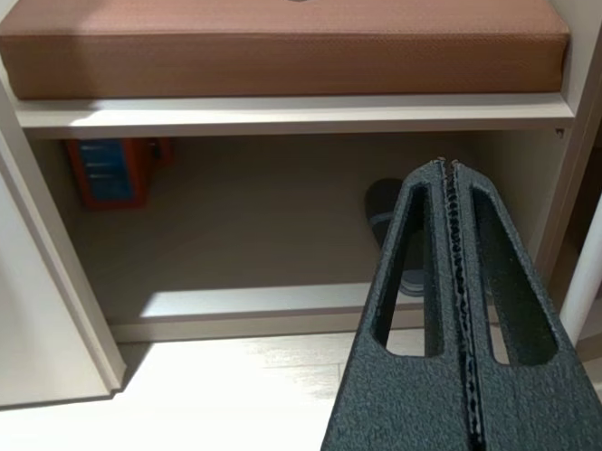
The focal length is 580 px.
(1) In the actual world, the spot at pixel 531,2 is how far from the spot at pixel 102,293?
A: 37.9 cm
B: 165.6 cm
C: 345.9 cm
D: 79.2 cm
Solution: D: 79.2 cm
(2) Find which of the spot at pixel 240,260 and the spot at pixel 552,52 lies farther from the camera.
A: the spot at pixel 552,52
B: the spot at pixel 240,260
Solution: B: the spot at pixel 240,260
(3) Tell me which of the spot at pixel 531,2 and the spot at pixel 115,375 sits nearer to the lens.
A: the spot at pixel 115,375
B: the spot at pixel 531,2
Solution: B: the spot at pixel 531,2
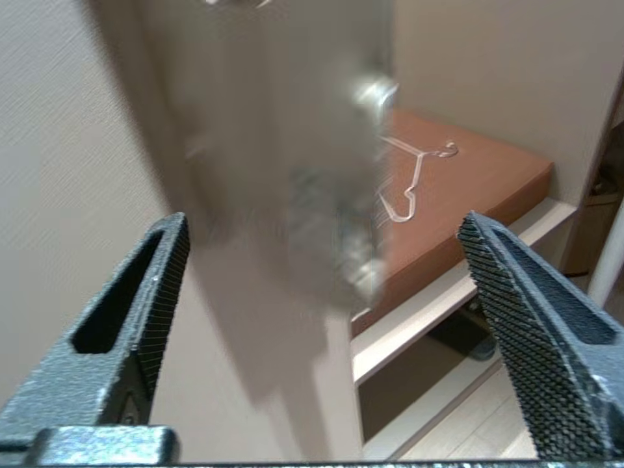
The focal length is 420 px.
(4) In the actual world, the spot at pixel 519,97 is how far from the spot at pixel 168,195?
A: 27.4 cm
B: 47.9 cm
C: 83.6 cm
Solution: C: 83.6 cm
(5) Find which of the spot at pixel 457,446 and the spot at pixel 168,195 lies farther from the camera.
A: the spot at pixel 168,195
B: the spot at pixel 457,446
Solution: B: the spot at pixel 457,446
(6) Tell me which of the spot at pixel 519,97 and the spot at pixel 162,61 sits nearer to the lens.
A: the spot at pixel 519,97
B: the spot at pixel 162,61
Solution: B: the spot at pixel 162,61
